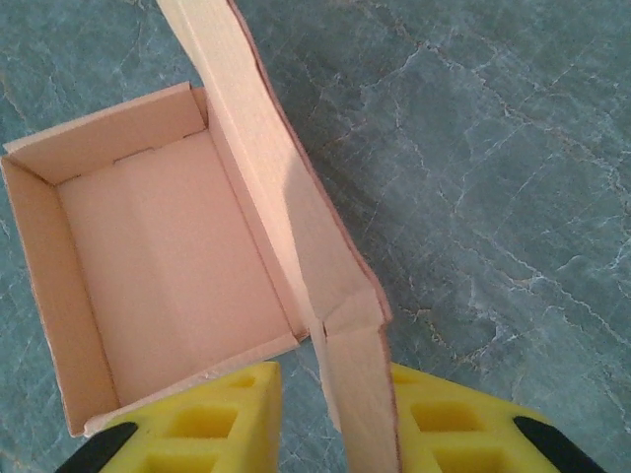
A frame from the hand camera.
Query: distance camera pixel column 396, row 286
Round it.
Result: Around 21 cm
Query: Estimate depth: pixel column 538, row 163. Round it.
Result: Around 20 cm
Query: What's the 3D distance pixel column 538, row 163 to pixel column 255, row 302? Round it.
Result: Around 17 cm
